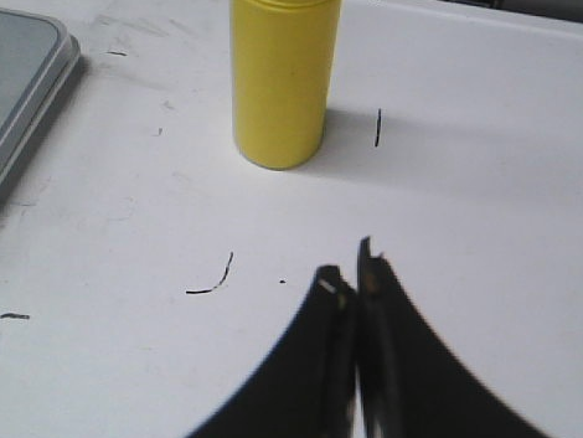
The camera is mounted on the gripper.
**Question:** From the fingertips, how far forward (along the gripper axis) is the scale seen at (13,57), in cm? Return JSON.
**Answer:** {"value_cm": 29.9}

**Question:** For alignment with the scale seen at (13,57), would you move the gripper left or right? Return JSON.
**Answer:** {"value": "left"}

